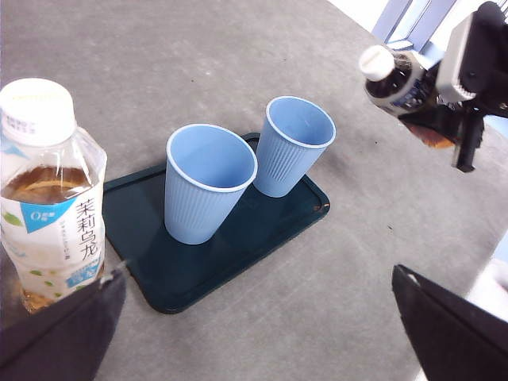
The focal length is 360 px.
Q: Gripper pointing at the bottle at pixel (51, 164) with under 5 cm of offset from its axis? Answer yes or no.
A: No.
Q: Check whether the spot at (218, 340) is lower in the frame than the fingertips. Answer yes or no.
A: Yes.
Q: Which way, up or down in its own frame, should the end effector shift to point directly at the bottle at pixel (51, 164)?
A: Up.
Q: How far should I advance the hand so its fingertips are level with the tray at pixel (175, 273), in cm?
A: 19.7 cm.
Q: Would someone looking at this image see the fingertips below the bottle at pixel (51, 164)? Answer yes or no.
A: Yes.
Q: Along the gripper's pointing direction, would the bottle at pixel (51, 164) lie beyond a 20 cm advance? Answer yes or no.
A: No.
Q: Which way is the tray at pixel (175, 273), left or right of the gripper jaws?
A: Left.
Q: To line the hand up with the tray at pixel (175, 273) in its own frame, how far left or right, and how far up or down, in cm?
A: Left: 8.3 cm and down: 12.8 cm.
